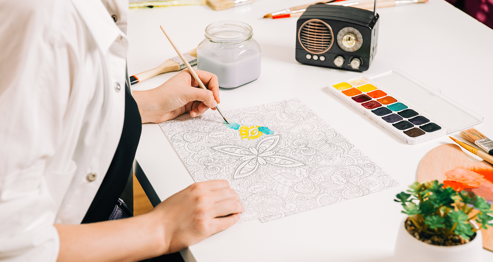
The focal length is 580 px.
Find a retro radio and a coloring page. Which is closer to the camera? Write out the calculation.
Retro radio: pixel (337, 37), depth: about 87.1 cm
Coloring page: pixel (276, 159), depth: about 70.9 cm
Depths: 70.9 < 87.1
Closer: coloring page
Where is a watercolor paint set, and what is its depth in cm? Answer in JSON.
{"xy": [405, 106], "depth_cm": 78.0}
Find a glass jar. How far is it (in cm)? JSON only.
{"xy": [230, 53], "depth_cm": 82.9}
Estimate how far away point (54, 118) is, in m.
0.561
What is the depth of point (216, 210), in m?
0.619
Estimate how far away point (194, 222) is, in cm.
60.8
